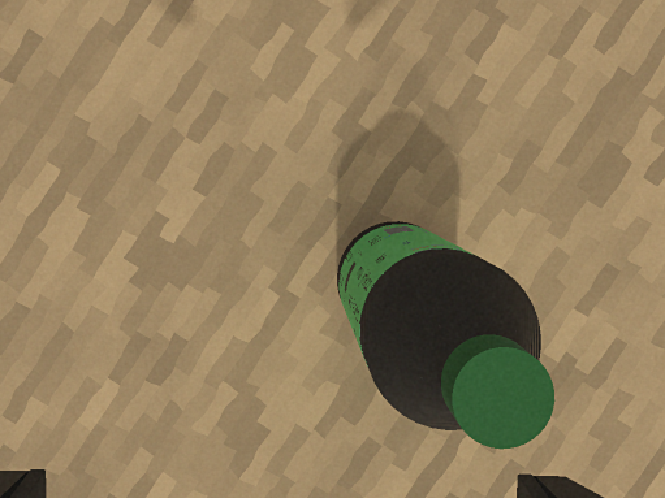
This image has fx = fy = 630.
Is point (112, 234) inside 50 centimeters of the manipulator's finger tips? yep
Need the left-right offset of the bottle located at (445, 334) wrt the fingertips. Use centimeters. right: 5.3 centimeters
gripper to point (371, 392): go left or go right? right
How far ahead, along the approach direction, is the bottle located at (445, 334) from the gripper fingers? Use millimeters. 108 millimeters
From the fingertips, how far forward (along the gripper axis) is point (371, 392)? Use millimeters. 260 millimeters
